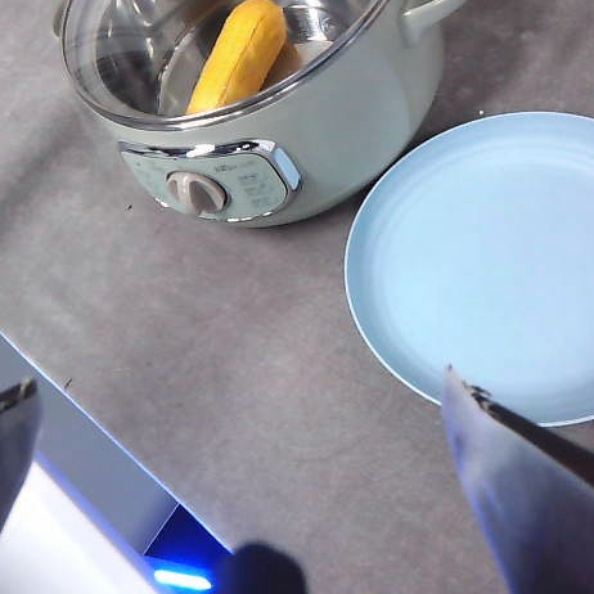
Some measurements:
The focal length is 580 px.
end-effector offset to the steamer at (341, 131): right by 57 millimeters, up by 32 millimeters and forward by 242 millimeters
